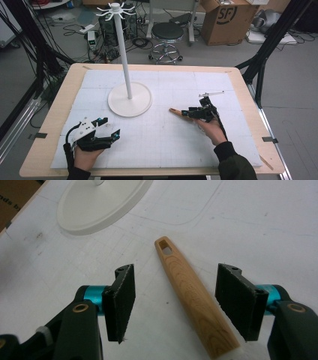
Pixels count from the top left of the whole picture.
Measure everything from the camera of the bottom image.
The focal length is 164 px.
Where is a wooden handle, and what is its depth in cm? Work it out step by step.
Position in the image: (191, 292)
Opposite edges: (180, 302), (205, 289)
Size in the image = sqrt((205 - 180)^2 + (302 - 289)^2) = 28 px
Real size: about 2.3 cm
Distance from the camera = focal length * real size / size in the image = 164 * 2.3 / 28 = 13.5 cm
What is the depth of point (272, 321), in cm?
10.3
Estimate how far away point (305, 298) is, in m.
0.109
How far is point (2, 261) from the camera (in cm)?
34.2
